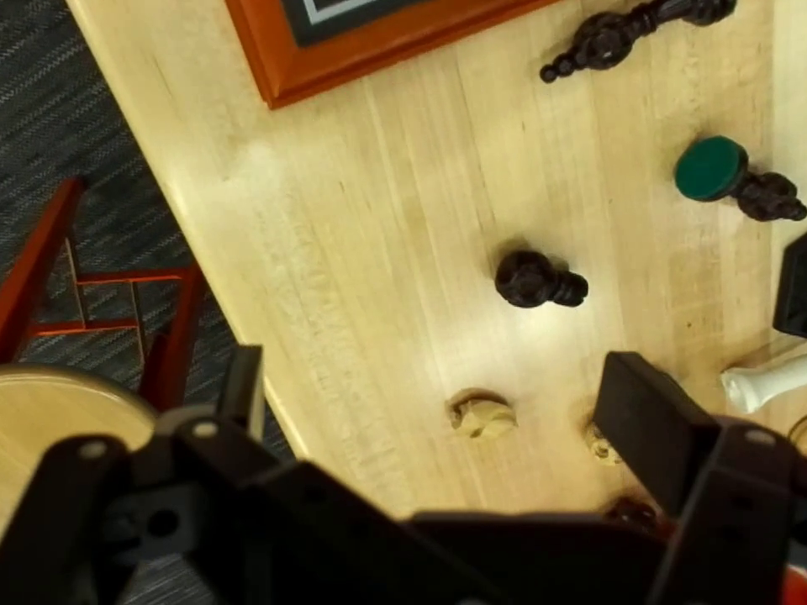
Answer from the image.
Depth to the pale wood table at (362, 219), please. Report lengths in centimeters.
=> It's roughly 27.1 cm from the lens.
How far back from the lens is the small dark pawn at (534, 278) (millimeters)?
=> Approximately 270 mm.
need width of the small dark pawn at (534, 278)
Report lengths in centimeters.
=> About 2.3 cm across.
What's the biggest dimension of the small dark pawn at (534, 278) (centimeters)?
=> I make the small dark pawn at (534, 278) about 4.1 cm.
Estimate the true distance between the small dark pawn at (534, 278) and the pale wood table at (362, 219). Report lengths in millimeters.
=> I'd say 79 mm.
